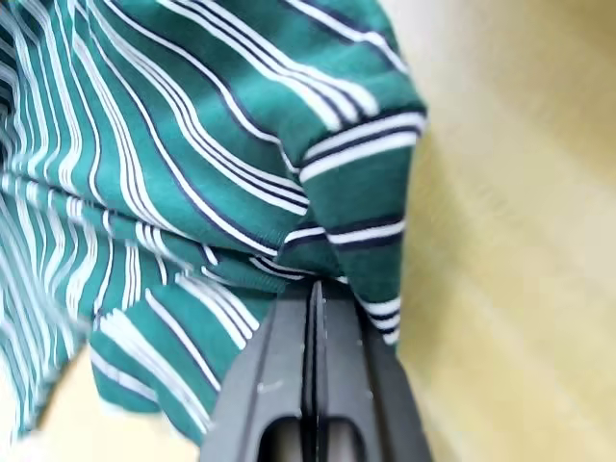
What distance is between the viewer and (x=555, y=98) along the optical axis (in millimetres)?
77

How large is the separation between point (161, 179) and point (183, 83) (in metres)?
0.035

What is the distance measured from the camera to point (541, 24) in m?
0.078

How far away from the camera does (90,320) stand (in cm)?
14.3

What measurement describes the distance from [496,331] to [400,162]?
5.8cm

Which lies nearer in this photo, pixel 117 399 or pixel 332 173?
pixel 332 173

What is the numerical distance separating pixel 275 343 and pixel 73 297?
141 mm

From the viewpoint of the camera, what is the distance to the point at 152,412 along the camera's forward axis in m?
0.119

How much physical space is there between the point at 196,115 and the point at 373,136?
0.066m

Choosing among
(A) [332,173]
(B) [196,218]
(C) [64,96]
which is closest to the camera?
(A) [332,173]

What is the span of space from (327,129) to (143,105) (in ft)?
0.295

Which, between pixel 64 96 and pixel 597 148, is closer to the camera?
pixel 597 148

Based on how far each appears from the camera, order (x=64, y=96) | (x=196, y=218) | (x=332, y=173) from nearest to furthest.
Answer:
(x=332, y=173) → (x=196, y=218) → (x=64, y=96)

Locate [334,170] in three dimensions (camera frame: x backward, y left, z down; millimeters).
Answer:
(-72, -6, -20)

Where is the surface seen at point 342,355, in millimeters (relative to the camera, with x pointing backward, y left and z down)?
(-62, -6, 22)

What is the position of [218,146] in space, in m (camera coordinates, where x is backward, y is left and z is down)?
(-0.097, 0.031, -0.035)

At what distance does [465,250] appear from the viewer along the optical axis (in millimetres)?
88

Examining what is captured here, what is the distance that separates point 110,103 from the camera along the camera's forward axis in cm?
13.1

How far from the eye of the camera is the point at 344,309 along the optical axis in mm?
73

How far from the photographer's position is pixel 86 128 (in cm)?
14.3

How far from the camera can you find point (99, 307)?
0.136 m

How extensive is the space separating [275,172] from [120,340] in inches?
3.89

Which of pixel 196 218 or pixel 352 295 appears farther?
pixel 196 218
